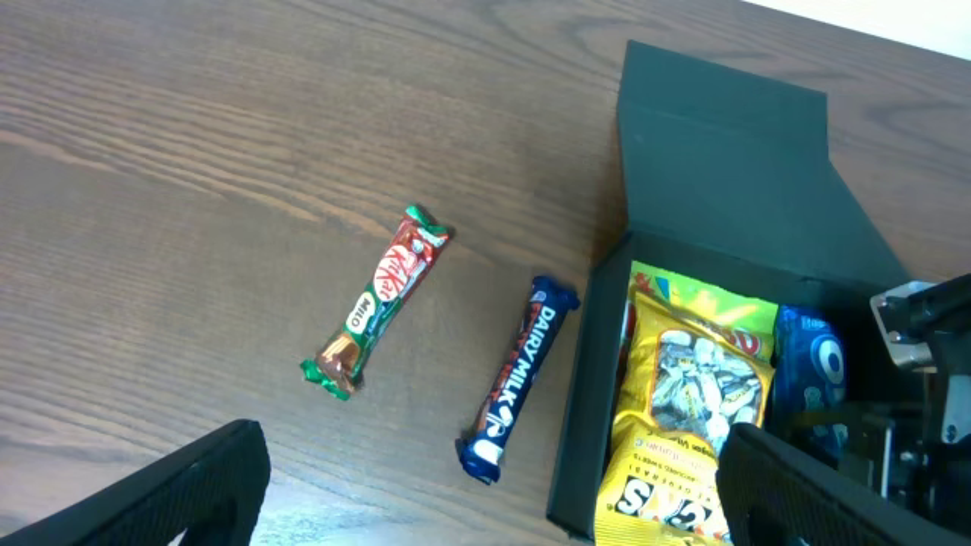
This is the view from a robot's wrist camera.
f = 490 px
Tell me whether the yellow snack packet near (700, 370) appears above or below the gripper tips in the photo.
above
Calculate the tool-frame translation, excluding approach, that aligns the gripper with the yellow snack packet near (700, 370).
right by 13.1 cm and down by 11.6 cm
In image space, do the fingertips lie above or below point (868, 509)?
above
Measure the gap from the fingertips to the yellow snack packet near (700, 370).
24.8 cm
